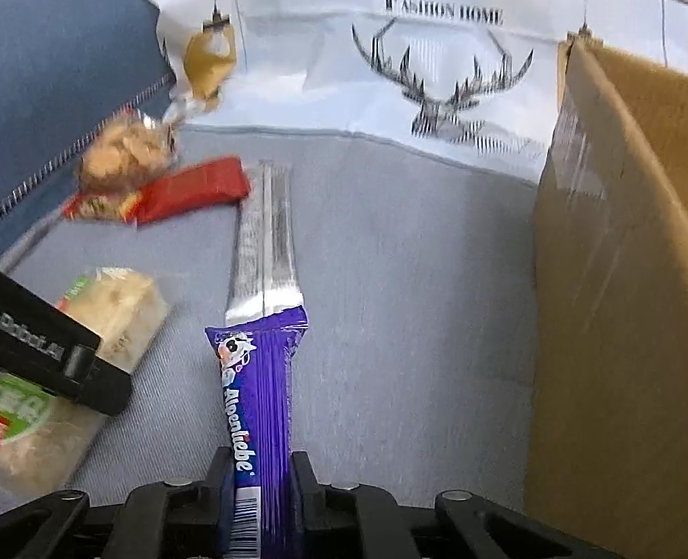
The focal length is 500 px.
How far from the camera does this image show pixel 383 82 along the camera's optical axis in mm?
508

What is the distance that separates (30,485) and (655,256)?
20.8 cm

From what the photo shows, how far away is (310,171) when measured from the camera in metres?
0.36

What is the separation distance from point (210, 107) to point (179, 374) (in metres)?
0.31

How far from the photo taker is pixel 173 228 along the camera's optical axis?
31.3 cm

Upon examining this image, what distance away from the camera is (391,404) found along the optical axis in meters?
0.22

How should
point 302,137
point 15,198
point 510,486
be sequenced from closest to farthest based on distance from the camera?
point 510,486
point 15,198
point 302,137

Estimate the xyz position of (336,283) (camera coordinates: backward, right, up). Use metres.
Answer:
(-0.274, -0.004, -0.002)

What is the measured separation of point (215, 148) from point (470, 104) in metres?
0.26

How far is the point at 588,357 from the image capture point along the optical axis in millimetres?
158

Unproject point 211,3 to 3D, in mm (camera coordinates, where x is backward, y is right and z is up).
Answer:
(-438, -118, 279)

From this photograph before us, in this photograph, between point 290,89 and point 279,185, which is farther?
point 290,89

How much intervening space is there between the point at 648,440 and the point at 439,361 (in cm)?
14.2

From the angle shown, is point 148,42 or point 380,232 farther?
point 148,42

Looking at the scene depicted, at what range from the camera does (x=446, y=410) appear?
21.6 centimetres

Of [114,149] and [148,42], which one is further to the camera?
[148,42]

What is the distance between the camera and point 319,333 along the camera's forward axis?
0.25 m

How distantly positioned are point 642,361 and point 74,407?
0.604ft

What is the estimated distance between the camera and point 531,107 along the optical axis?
476mm

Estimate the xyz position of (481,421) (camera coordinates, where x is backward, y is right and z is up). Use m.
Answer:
(-0.213, 0.062, -0.061)

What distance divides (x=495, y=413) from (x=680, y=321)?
13.0 cm

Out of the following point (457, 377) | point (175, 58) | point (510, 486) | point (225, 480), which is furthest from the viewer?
point (175, 58)

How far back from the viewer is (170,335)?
0.793 feet
